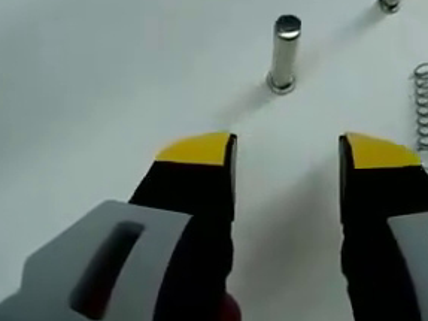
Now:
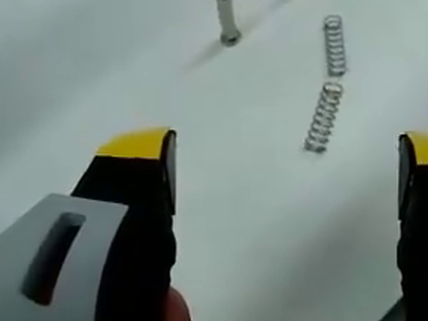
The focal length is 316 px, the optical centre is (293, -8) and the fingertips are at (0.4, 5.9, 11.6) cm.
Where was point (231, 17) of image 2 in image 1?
[293, 56]
